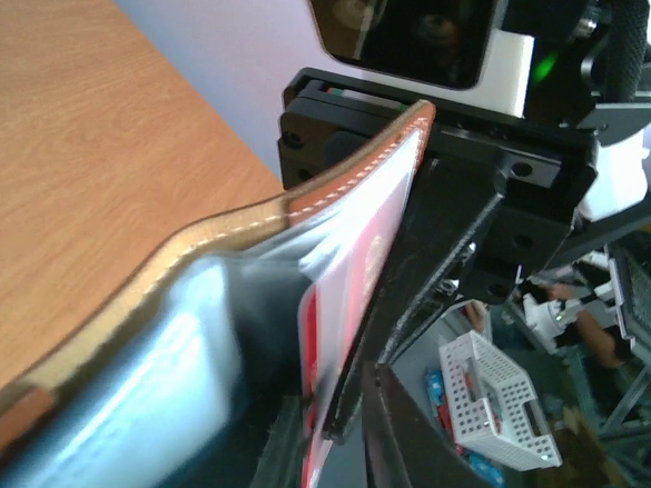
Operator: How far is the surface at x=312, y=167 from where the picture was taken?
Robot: Roughly 15.2 centimetres.
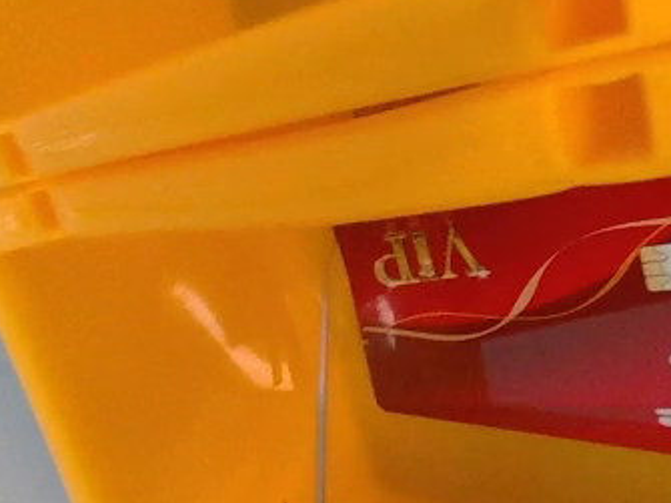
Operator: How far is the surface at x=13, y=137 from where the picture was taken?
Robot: Roughly 11.5 centimetres.
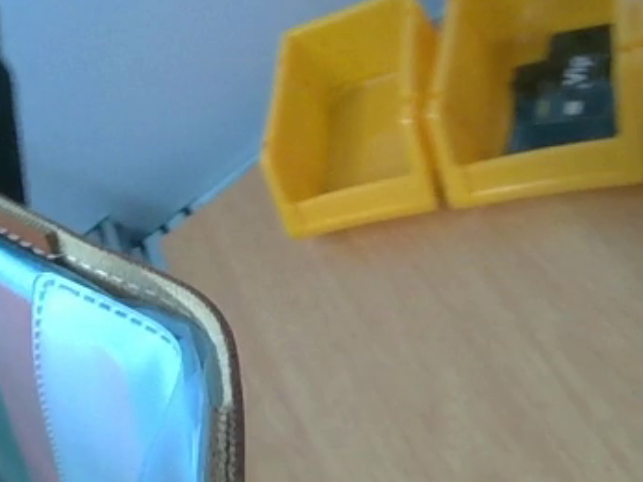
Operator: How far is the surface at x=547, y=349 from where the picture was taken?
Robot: Roughly 46.0 centimetres.
